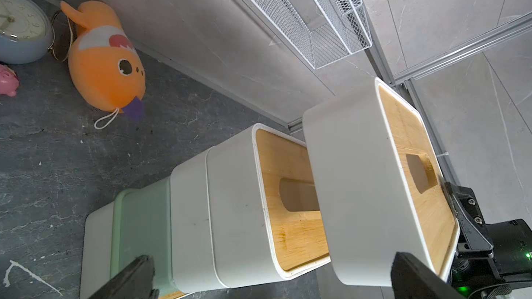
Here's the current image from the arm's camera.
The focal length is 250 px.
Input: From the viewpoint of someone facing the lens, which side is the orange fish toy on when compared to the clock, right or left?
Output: left
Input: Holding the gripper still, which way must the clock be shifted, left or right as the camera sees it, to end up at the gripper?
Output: right
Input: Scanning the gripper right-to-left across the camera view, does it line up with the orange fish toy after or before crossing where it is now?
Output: after
